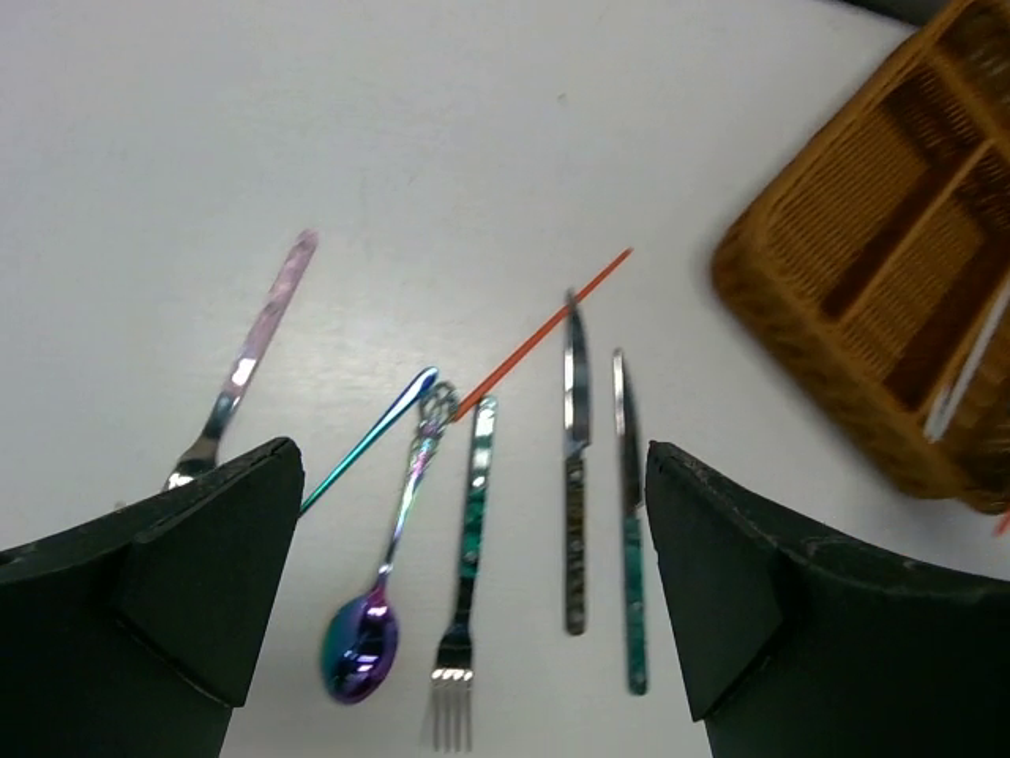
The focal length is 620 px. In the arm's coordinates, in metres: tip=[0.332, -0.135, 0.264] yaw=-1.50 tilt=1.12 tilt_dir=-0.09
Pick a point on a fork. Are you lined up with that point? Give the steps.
Fork: at (453, 659)
Going straight down, the gripper lands at: (362, 490)
Error right in the picture ≈ 0.061 m
Error up in the picture ≈ -0.103 m
Picture right, in the arm's axes = (cos(yaw), sin(yaw)) = (cos(-1.50), sin(-1.50)) = (0.071, -0.997)
Picture up, in the arm's axes = (-sin(yaw), cos(yaw)) = (0.997, 0.071)
Move = error right × picture right + error up × picture up = 0.061 × (0.071, -0.997) + (-0.103) × (0.997, 0.071) = (-0.098, -0.068) m
Target = tip + move = (0.332, -0.135) + (-0.098, -0.068) = (0.234, -0.203) m
Distance to move = √((-0.098)² + (-0.068)²) = 0.119 m
Lined up (within 0.02 m)? 0.119 ≥ 0.02, so no
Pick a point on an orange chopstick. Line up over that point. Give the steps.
Orange chopstick: at (556, 319)
Going straight down, the gripper lands at: (362, 490)
Error right in the picture ≈ 0.129 m
Error up in the picture ≈ 0.122 m
Picture right, in the arm's axes = (cos(yaw), sin(yaw)) = (cos(-1.50), sin(-1.50)) = (0.071, -0.997)
Picture up, in the arm's axes = (-sin(yaw), cos(yaw)) = (0.997, 0.071)
Move = error right × picture right + error up × picture up = 0.129 × (0.071, -0.997) + 0.122 × (0.997, 0.071) = (0.131, -0.120) m
Target = tip + move = (0.332, -0.135) + (0.131, -0.120) = (0.463, -0.255) m
Distance to move = √(0.131² + (-0.120)²) = 0.178 m
Lined up before moving (within 0.02 m)? 0.178 ≥ 0.02, so no
